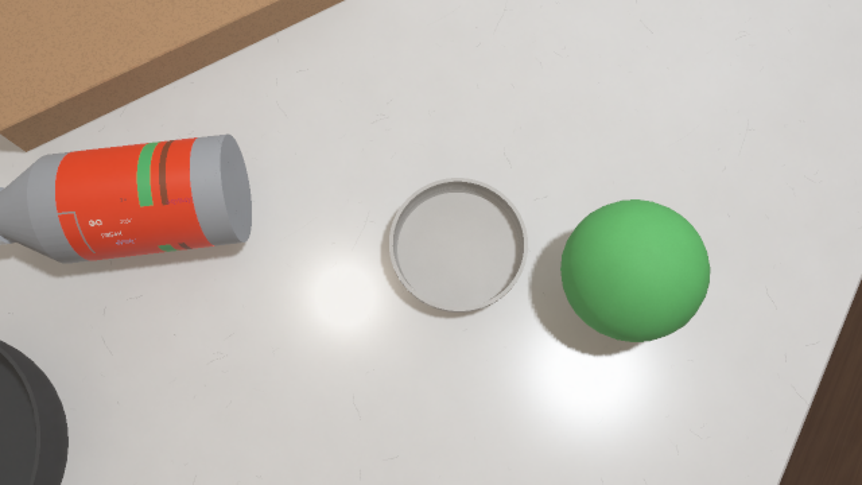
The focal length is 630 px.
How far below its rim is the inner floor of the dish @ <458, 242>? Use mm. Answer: approx. 12 mm
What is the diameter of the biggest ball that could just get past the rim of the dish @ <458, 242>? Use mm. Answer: approx. 72 mm
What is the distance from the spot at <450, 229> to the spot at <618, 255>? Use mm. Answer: approx. 104 mm
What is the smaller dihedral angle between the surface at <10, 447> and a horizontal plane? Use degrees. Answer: approx. 0°
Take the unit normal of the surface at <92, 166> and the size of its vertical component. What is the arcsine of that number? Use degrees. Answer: approx. 72°
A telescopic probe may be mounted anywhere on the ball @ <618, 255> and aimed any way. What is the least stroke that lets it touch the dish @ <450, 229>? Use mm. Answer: approx. 19 mm
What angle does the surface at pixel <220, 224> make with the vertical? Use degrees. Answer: approx. 31°
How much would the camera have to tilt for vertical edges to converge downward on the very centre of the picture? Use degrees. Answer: approx. 17°
